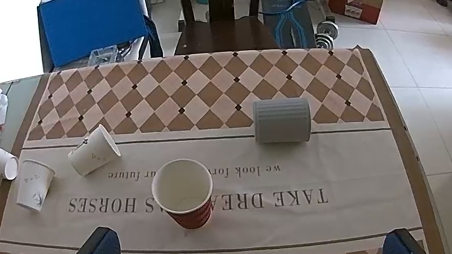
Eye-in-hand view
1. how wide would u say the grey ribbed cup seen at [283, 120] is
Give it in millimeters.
103 mm
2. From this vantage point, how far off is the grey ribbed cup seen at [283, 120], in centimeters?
57.5 cm
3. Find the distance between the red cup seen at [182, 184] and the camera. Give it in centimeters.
48.3 cm
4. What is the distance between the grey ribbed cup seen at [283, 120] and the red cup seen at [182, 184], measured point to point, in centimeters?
21.4 cm
